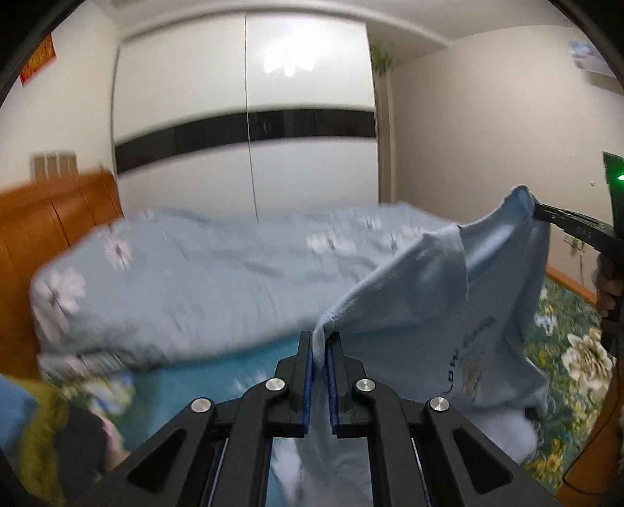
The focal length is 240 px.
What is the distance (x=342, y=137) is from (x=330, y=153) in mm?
171

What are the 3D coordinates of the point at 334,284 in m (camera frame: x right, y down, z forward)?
(0.053, 0.032, 0.701)

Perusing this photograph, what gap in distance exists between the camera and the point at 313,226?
4.192 ft

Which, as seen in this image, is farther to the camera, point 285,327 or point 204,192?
point 204,192

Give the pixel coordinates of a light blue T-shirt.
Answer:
(436,312)

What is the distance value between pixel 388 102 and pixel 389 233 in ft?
9.722

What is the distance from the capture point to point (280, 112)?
1.443 meters

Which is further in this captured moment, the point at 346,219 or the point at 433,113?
the point at 433,113

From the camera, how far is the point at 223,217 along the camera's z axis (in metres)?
1.633

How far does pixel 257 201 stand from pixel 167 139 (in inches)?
33.39

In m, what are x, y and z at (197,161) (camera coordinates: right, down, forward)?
(-0.832, -0.790, 1.405)

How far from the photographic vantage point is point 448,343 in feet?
0.451

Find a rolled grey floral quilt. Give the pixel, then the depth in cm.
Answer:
(195, 280), 80.3 cm

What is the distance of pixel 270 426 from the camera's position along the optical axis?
0.207ft

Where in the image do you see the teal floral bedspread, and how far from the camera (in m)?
(187,386), 0.434 m

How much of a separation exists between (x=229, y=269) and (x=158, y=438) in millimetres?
892

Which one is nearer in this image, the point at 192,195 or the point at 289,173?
the point at 192,195

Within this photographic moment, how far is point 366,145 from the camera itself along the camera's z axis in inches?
68.71

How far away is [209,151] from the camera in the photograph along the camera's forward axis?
4.617 ft

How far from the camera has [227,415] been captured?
6.3cm
